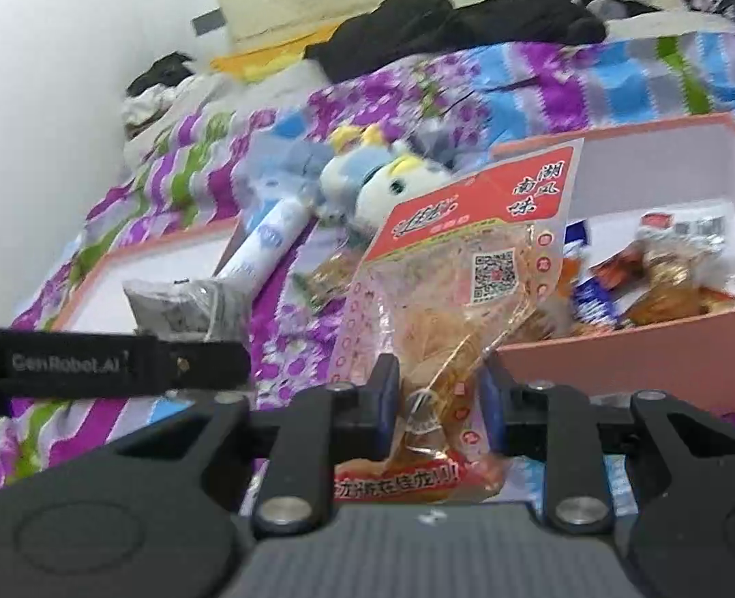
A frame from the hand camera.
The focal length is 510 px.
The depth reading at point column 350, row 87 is 861 millimeters.
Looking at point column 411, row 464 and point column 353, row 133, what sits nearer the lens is point column 411, row 464.
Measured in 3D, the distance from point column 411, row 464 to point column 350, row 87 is 846 millimeters.
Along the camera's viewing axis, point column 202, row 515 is 58 millimeters out.
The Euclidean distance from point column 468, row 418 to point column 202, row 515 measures 88 millimeters.
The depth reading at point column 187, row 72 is 2005 millimeters.
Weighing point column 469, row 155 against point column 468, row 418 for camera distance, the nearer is point column 468, row 418.
